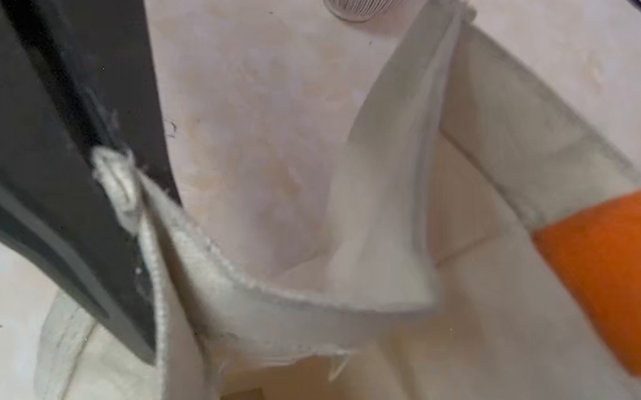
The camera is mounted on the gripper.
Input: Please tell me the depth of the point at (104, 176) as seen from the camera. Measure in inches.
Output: Roughly 3.5 in.
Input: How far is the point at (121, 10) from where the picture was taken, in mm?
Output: Roughly 89 mm.
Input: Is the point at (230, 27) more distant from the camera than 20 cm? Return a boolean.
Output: True
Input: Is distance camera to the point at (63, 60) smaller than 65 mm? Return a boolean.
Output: False
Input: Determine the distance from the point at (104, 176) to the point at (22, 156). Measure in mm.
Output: Roughly 14 mm.
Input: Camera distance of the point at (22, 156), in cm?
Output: Roughly 7.8 cm.
